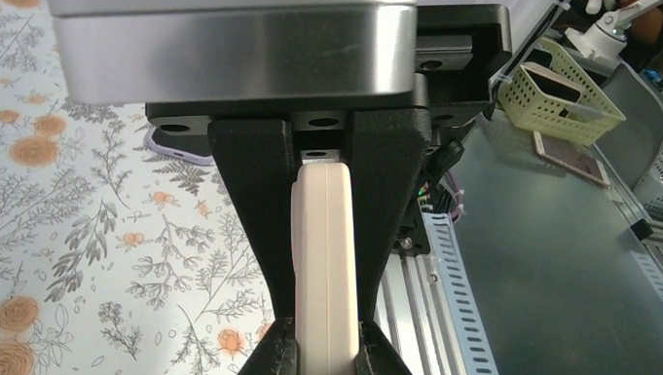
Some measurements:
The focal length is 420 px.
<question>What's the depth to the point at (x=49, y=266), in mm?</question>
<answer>343 mm</answer>
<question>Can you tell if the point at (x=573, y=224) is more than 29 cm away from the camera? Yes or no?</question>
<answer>yes</answer>
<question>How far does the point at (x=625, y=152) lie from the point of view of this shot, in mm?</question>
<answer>926 mm</answer>
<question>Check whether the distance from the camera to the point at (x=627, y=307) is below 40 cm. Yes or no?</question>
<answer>no</answer>
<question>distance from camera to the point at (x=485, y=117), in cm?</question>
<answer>80.4 cm</answer>
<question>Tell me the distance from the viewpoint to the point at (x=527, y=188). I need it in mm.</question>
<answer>693 mm</answer>
